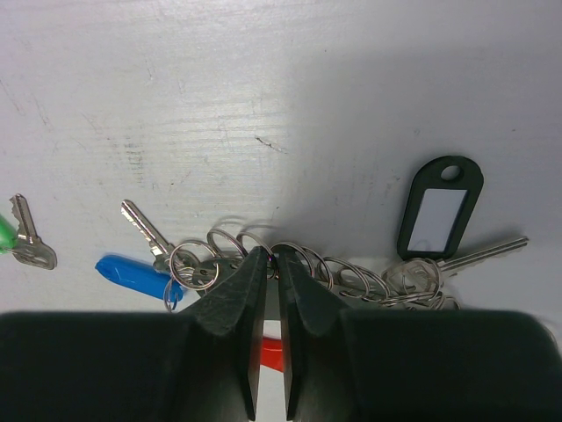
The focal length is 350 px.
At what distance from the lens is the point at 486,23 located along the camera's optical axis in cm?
8.7

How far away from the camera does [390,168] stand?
0.117m

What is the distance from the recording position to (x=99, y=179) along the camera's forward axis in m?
0.148

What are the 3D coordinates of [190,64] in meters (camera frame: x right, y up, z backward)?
(-0.028, 0.046, -0.109)

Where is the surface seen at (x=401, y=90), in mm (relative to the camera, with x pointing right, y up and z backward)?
(36, 35, -101)

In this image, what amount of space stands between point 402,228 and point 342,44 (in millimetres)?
68

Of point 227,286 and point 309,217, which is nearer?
point 227,286

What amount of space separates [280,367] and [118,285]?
107 mm

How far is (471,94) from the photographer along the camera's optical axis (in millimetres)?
98

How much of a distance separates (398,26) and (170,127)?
81 millimetres

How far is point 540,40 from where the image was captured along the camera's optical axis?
0.285ft

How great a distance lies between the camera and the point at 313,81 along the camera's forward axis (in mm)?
104

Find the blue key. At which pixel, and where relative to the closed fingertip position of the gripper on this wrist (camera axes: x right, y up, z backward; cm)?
[132,271], offset (-7.3, -1.3, -2.9)

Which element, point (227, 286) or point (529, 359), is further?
point (227, 286)

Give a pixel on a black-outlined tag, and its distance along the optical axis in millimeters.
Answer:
(438,207), 121 millimeters

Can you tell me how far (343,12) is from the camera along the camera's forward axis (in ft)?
0.301

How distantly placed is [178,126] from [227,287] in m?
0.063

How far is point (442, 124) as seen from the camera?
0.343ft
